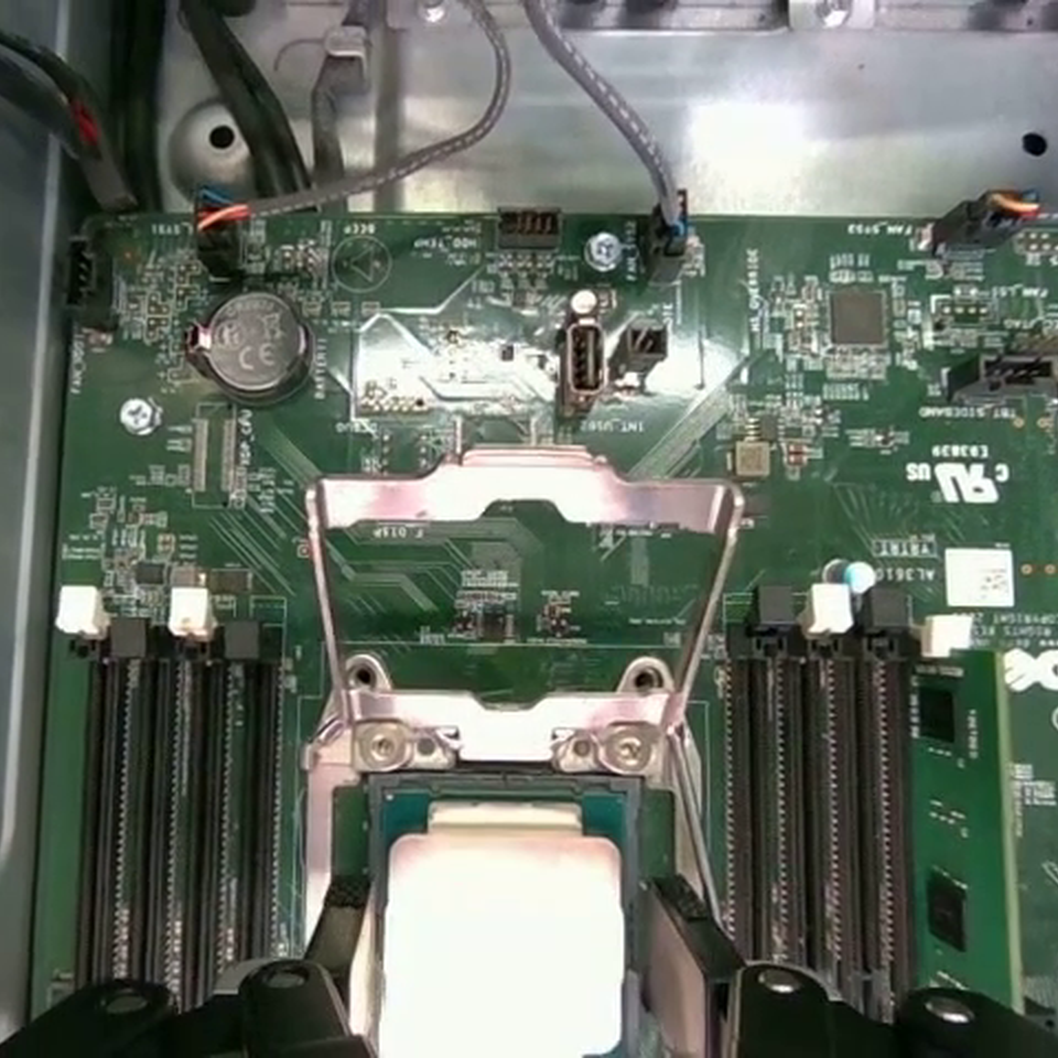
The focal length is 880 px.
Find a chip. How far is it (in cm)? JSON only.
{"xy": [858, 309], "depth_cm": 17.8}
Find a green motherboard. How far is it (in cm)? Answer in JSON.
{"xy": [922, 413], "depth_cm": 17.6}
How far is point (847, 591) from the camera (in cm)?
15.4
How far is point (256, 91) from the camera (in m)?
0.199
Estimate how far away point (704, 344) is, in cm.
17.8
